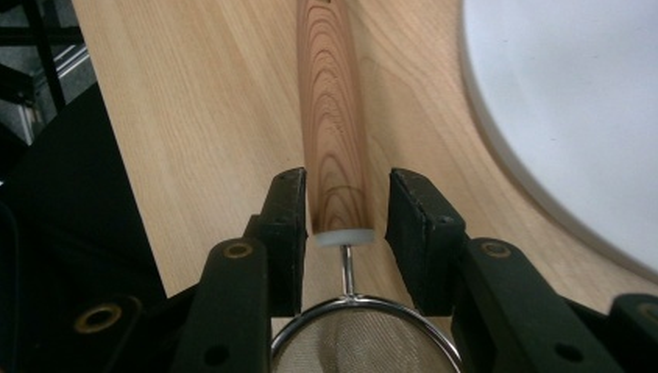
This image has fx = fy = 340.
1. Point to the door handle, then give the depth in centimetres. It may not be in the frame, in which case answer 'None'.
None
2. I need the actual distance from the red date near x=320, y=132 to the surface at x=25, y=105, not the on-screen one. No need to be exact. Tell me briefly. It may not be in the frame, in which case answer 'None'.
None
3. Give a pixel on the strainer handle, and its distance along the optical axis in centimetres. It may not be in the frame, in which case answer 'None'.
x=334, y=145, 12 centimetres
